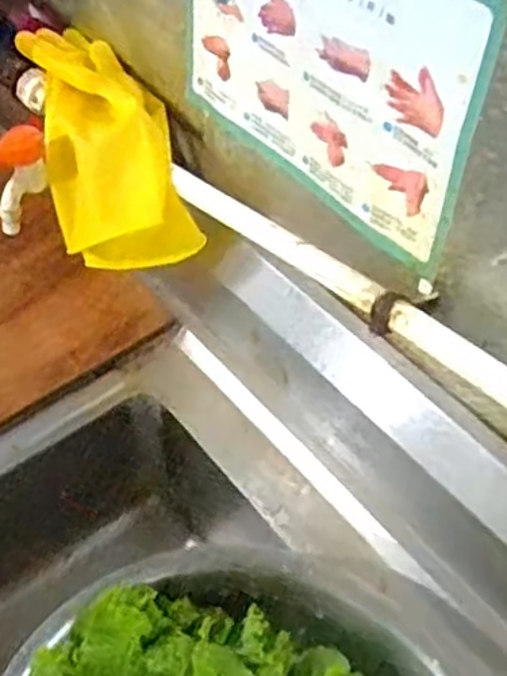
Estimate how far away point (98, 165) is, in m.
0.679
